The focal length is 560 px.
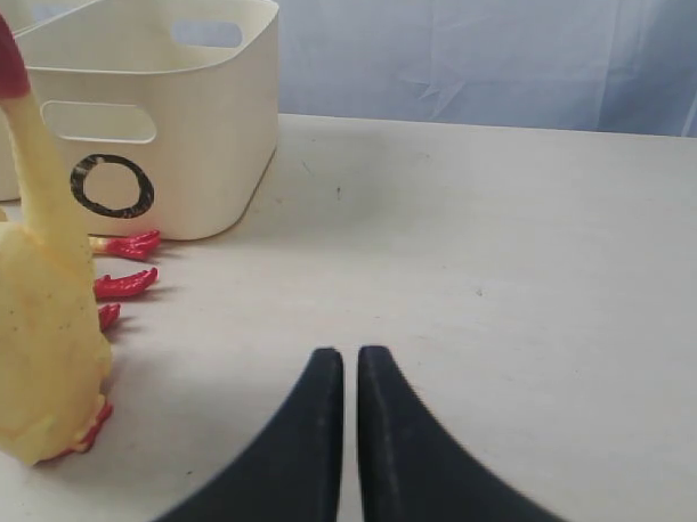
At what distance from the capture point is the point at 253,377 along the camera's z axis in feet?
1.13

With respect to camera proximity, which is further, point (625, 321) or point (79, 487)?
point (625, 321)

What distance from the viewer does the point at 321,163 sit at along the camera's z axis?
1.886 feet

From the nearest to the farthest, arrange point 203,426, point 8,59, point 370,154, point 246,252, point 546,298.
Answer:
point 8,59
point 203,426
point 546,298
point 246,252
point 370,154

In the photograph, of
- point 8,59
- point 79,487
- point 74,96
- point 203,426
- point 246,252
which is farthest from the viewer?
point 246,252

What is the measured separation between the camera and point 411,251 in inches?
17.76

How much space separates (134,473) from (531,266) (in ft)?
1.00

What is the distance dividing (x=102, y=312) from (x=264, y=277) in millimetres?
112

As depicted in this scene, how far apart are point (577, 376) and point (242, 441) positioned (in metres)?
0.20

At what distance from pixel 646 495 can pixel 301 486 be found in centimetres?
27.9

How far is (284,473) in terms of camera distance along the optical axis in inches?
2.88

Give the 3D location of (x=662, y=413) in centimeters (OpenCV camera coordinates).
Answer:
(17.8, 8.6, 32.6)

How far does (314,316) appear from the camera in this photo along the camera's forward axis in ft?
1.28

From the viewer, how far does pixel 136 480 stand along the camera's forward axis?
0.29m

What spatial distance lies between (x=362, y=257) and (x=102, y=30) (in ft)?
1.12

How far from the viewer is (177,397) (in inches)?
13.12

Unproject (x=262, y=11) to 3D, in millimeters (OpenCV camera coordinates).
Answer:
(-82, -240, 535)

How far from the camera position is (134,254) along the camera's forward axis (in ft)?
1.42

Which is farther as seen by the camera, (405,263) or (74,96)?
(405,263)

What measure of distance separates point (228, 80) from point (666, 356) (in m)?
0.34

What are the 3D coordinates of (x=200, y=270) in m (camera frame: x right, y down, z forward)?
(-0.112, 0.007, 0.428)

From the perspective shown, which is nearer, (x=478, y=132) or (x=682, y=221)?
(x=682, y=221)

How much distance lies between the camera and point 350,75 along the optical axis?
762mm
